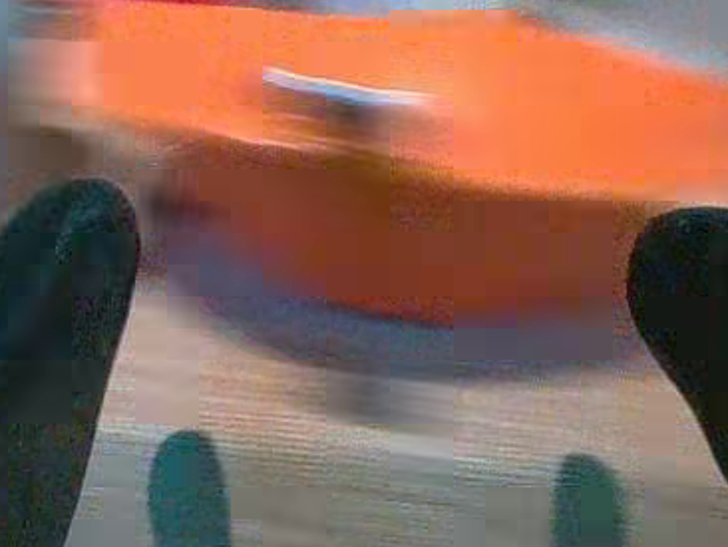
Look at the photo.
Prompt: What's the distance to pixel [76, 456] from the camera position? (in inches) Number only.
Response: 3.2

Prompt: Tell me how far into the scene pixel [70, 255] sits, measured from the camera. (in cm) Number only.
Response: 7.9

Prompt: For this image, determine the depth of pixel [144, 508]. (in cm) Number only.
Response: 16.8

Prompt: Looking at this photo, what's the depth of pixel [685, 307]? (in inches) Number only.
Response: 3.7

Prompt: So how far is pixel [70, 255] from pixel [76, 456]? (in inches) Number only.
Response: 0.8

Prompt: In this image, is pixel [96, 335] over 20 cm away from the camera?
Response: No.

